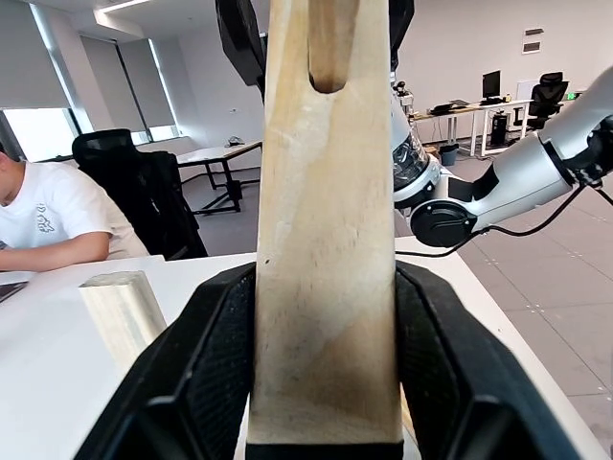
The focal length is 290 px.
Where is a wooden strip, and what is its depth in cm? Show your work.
Position in the image: (327, 387)
Edges: (260, 221), (392, 221)
Apparent size = 392 - 260 = 132 px
True size ~ 3.7 cm
Depth = focal length * true size / apparent size = 290 * 3.7 / 132 = 8.1 cm
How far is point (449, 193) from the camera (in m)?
0.357
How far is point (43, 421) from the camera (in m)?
0.379
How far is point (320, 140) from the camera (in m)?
0.083
